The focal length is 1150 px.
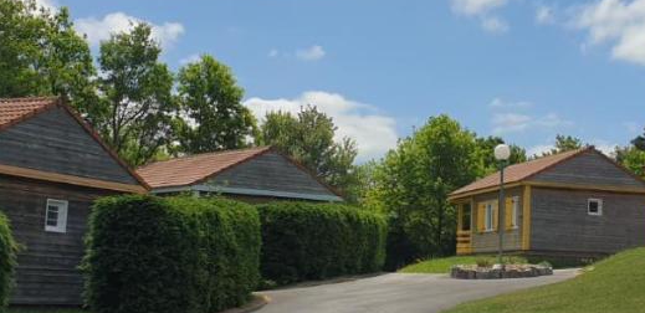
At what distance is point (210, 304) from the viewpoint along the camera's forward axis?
74.1 feet

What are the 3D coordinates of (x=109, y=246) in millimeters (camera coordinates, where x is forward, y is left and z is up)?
(20600, 3629, -1550)

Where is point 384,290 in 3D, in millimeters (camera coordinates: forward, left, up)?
(29145, -1593, -3375)

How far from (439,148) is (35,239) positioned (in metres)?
33.2

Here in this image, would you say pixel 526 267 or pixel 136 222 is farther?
pixel 526 267

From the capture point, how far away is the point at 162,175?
48.1 metres

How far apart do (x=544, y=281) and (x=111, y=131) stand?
44.9 metres

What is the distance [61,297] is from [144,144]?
43449 millimetres

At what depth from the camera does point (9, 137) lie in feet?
89.7

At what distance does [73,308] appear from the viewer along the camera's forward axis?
28.4m

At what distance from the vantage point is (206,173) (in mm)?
44081

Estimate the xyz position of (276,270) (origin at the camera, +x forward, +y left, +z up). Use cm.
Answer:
(3425, 130, -333)

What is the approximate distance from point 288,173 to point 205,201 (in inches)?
898

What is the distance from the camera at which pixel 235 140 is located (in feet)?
230

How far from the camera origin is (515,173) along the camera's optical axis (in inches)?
1843

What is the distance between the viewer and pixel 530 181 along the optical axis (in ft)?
145

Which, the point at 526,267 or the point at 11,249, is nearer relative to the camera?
the point at 11,249

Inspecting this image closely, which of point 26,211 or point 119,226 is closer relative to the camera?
point 119,226

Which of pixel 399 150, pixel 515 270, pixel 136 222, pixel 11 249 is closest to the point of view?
pixel 11 249

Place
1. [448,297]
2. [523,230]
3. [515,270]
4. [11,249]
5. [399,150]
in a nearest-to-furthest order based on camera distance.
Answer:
1. [11,249]
2. [448,297]
3. [515,270]
4. [523,230]
5. [399,150]

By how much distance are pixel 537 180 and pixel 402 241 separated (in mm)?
13679

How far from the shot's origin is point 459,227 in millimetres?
53096

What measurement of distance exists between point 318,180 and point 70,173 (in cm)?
1936
